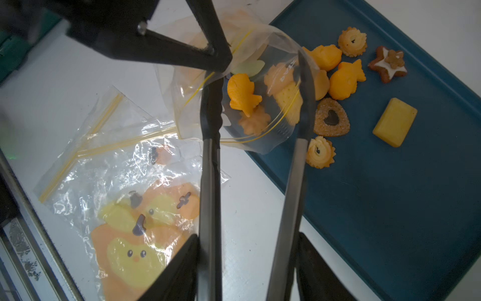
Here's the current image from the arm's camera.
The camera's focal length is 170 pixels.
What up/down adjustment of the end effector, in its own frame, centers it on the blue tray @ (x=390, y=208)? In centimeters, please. 7.6 down
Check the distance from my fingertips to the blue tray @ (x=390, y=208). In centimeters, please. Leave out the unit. 22.8
